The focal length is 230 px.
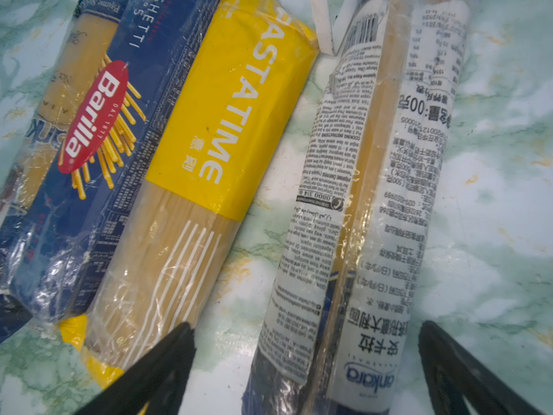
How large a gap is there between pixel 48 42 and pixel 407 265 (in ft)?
1.35

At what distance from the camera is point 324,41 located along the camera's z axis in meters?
0.16

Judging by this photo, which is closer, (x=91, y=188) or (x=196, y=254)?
(x=196, y=254)

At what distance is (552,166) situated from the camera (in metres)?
0.12

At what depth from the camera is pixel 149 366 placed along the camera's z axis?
0.266 feet

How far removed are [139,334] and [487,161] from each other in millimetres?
230

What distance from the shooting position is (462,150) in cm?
13.4

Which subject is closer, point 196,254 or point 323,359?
point 323,359

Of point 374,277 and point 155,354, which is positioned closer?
point 155,354

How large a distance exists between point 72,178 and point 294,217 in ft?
0.50

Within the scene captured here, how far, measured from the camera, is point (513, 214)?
4.74 inches

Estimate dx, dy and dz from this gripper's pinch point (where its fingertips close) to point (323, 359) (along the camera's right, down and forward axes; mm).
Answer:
(13, 22, 20)

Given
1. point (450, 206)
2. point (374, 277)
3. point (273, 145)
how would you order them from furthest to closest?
point (273, 145) > point (450, 206) > point (374, 277)

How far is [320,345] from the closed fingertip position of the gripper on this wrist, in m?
0.03

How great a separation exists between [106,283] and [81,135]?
9.6 centimetres

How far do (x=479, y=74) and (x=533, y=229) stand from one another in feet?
0.32

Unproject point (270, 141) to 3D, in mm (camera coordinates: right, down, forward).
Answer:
(-3, -43, 162)

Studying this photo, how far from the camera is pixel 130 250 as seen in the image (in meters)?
0.16

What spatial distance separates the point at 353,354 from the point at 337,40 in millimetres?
195

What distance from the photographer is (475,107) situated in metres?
0.13

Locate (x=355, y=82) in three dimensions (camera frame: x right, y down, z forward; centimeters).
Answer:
(4.5, -6.7, 12.8)

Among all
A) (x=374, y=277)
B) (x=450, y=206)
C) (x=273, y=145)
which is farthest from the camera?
(x=273, y=145)

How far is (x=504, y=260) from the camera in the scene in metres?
0.12

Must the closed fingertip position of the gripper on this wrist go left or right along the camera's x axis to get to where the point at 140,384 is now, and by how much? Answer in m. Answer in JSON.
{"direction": "left", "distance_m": 0.051}

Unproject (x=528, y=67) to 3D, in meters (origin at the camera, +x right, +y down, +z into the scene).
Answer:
(0.158, -0.083, 0.126)

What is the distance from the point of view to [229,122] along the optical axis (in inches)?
6.16

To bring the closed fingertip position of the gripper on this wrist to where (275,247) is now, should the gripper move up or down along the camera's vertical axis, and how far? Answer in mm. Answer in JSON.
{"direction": "up", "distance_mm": 22}
